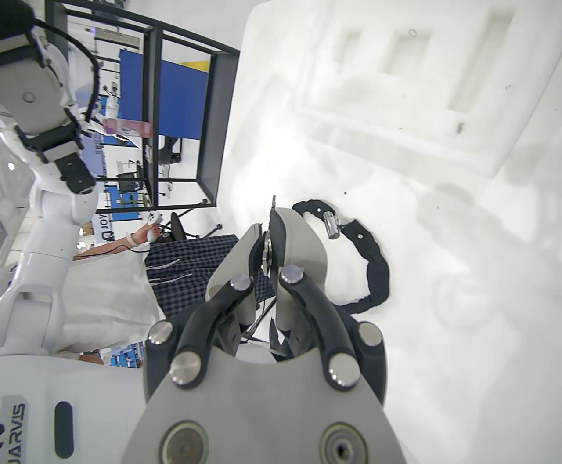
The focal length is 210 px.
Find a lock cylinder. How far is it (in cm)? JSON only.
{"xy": [330, 225], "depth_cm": 35.5}
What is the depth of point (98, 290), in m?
0.608
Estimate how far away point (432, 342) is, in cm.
26.9
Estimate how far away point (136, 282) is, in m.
0.674
